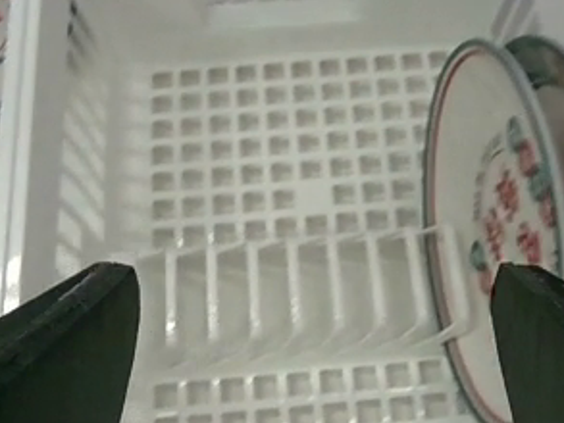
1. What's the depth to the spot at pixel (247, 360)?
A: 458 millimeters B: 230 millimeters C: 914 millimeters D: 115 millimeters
A: 458 millimeters
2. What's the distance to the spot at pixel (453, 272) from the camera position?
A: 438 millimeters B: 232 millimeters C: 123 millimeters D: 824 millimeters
A: 438 millimeters
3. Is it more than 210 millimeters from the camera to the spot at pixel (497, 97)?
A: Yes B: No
A: Yes
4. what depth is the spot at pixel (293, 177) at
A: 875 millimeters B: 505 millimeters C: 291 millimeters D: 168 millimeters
B: 505 millimeters
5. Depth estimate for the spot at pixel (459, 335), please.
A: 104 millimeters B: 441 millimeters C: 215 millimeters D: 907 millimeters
B: 441 millimeters
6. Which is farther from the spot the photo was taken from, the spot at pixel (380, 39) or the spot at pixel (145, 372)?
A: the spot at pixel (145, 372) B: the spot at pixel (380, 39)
B: the spot at pixel (380, 39)
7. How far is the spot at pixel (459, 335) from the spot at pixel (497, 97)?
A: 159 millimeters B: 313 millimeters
A: 159 millimeters
